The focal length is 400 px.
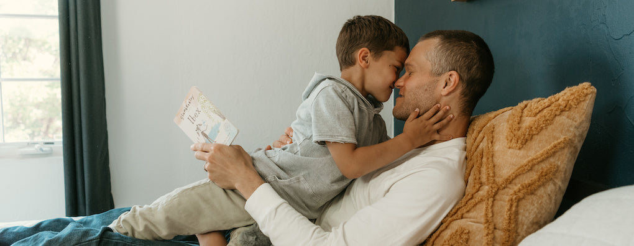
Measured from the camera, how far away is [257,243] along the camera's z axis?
1201 millimetres

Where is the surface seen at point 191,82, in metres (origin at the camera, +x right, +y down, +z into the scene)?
(-0.83, -0.26, 2.65)

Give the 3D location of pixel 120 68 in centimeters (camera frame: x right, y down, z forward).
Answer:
(-126, -35, 258)

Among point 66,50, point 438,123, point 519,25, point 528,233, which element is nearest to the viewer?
point 528,233

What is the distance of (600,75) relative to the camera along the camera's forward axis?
1.00 m

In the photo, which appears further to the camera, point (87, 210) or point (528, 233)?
point (87, 210)

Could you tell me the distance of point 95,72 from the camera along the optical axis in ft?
8.11

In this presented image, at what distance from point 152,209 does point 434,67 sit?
37.5 inches

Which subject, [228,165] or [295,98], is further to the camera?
[295,98]

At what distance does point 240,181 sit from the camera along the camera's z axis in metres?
1.21

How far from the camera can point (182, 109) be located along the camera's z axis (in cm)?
133

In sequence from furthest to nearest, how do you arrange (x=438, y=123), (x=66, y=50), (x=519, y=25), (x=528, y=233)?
(x=66, y=50)
(x=519, y=25)
(x=438, y=123)
(x=528, y=233)

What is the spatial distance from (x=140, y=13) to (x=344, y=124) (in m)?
1.98

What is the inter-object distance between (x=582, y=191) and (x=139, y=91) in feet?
8.03

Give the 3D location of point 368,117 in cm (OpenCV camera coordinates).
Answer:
(17, -2, 132)

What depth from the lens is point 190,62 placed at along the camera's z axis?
264 centimetres

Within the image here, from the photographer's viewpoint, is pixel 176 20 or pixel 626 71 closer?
pixel 626 71

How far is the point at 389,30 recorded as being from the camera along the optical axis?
138 cm

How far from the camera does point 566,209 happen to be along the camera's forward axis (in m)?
1.13

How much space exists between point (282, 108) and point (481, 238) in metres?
1.99

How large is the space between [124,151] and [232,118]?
0.73m

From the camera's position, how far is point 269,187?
1153mm

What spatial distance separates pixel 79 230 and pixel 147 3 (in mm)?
1858
